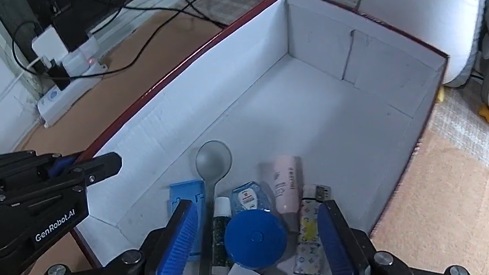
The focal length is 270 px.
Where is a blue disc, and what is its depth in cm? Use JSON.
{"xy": [254, 237], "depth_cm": 20.4}
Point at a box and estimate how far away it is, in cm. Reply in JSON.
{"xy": [311, 79], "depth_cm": 32.2}
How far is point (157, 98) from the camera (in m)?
0.206
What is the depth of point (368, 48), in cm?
25.6
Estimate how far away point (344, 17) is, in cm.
24.7
